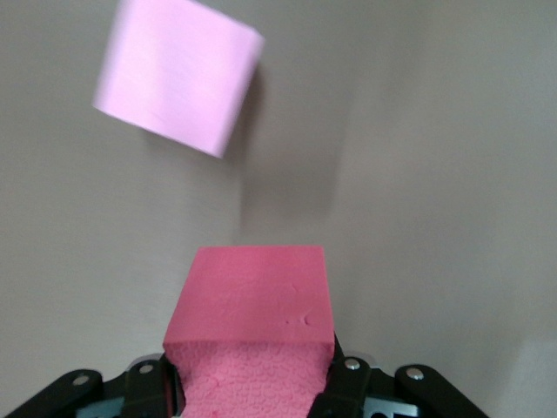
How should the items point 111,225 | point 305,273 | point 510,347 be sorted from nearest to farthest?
point 305,273 → point 111,225 → point 510,347

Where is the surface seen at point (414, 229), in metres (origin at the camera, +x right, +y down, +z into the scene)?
(0.104, 0.015, 0.262)

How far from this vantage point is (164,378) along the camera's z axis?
0.110m

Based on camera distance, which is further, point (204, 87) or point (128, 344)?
point (128, 344)

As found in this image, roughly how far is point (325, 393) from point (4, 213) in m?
0.238

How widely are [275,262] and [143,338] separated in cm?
17.2

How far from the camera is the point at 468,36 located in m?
0.228

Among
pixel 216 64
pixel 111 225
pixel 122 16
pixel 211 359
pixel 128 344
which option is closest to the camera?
pixel 211 359

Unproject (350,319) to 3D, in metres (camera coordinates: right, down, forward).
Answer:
(0.057, 0.090, 0.277)

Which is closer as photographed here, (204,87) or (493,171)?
(204,87)

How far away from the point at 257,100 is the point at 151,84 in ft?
0.256

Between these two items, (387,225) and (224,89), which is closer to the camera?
(224,89)

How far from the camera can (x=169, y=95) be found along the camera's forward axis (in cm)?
16.2

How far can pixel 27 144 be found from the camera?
0.211m

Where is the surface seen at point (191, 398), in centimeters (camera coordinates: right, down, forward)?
(-3.1, 6.5, 11.5)

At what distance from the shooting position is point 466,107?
24.1 centimetres

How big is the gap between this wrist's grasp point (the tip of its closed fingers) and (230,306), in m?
0.051

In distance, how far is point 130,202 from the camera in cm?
22.9

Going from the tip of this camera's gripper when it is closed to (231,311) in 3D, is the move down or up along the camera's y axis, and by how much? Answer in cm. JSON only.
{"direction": "up", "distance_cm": 2.4}

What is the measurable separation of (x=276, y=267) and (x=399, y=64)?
0.564 ft

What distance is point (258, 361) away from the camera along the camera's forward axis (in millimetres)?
108

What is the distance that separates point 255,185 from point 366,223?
0.089 meters

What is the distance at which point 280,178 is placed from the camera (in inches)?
9.37

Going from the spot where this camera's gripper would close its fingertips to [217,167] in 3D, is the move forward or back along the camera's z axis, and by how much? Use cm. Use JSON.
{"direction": "forward", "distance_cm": 6.7}

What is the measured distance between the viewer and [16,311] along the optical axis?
23.8 cm

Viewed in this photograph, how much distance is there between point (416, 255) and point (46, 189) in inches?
10.71

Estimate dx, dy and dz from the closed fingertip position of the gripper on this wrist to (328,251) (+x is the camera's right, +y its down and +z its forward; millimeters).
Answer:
(47, -29, 94)
